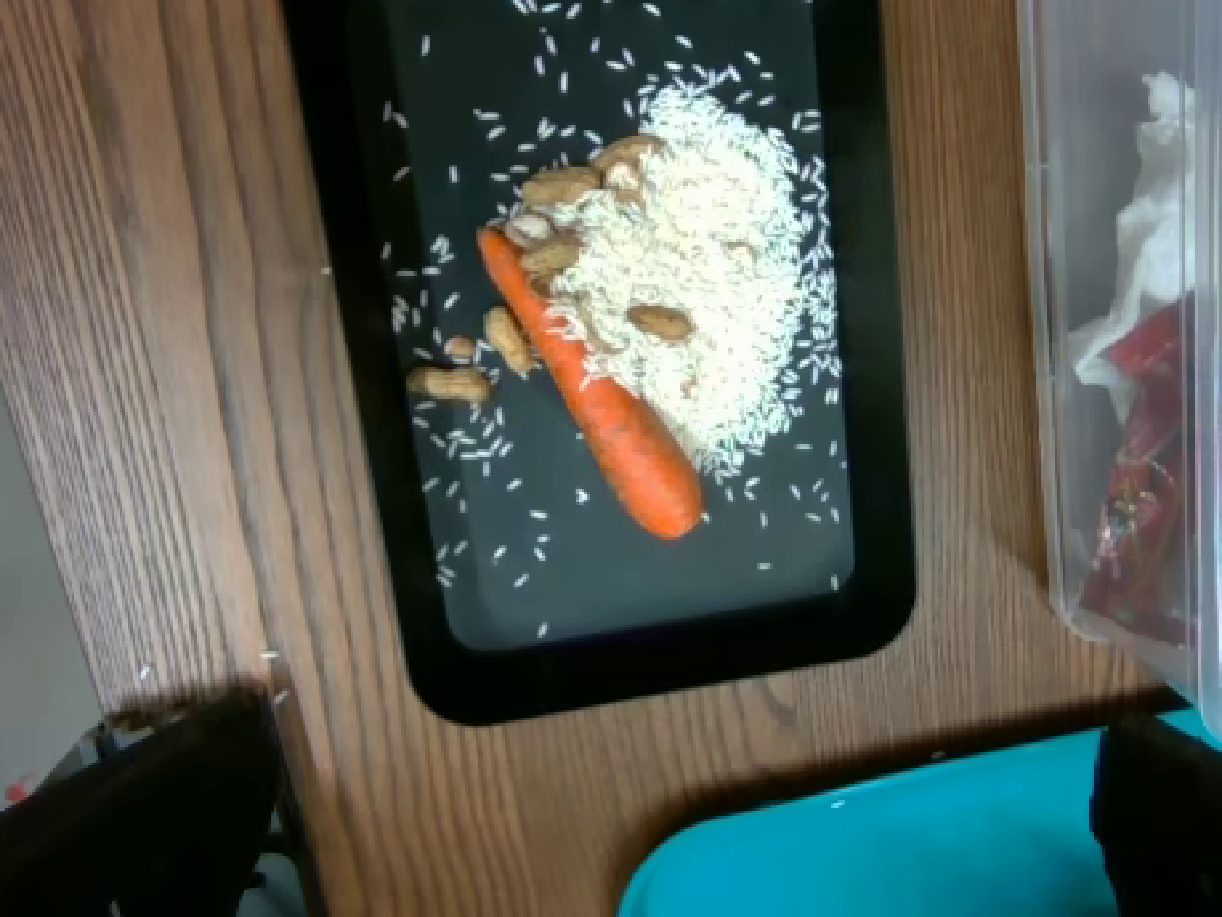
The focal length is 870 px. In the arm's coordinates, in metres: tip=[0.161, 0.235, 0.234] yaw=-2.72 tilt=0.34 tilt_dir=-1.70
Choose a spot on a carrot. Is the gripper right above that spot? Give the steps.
Carrot: at (593, 397)
Spot straight below the gripper: (571, 428)
Offset right in the picture ≈ 0.006 m
Offset up in the picture ≈ 0.014 m
Picture right, in the arm's axes = (cos(yaw), sin(yaw)) = (cos(-2.72), sin(-2.72)) = (-0.912, -0.409)
Picture up, in the arm's axes = (-sin(yaw), cos(yaw)) = (0.409, -0.912)
Move = offset right × picture right + offset up × picture up = 0.006 × (-0.912, -0.409) + 0.014 × (0.409, -0.912) = (0.000, -0.015) m
Target = tip + move = (0.161, 0.235) + (0.000, -0.015) = (0.161, 0.220) m
Distance to move = √(0.000² + (-0.015)²) = 0.015 m
Lined up (within 0.02 m)? 0.015 < 0.02, so yes
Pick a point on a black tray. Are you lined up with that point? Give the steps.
Black tray: at (880, 360)
Spot straight below the gripper: (571, 428)
Offset right in the picture ≈ 0.121 m
Offset up in the picture ≈ 0.025 m
Picture right, in the arm's axes = (cos(yaw), sin(yaw)) = (cos(-2.72), sin(-2.72)) = (-0.912, -0.409)
Picture up, in the arm's axes = (-sin(yaw), cos(yaw)) = (0.409, -0.912)
Move = offset right × picture right + offset up × picture up = 0.121 × (-0.912, -0.409) + 0.025 × (0.409, -0.912) = (-0.100, -0.072) m
Target = tip + move = (0.161, 0.235) + (-0.100, -0.072) = (0.061, 0.163) m
Distance to move = √((-0.100)² + (-0.072)²) = 0.123 m
Lined up (within 0.02 m)? 0.123 ≥ 0.02, so no
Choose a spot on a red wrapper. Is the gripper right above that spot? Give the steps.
Red wrapper: at (1140, 479)
Spot straight below the gripper: (571, 428)
Offset right in the picture ≈ 0.208 m
Offset up in the picture ≈ -0.018 m
Picture right, in the arm's axes = (cos(yaw), sin(yaw)) = (cos(-2.72), sin(-2.72)) = (-0.912, -0.409)
Picture up, in the arm's axes = (-sin(yaw), cos(yaw)) = (0.409, -0.912)
Move = offset right × picture right + offset up × picture up = 0.208 × (-0.912, -0.409) + (-0.018) × (0.409, -0.912) = (-0.197, -0.069) m
Target = tip + move = (0.161, 0.235) + (-0.197, -0.069) = (-0.036, 0.166) m
Distance to move = √((-0.197)² + (-0.069)²) = 0.209 m
Lined up (within 0.02 m)? 0.209 ≥ 0.02, so no
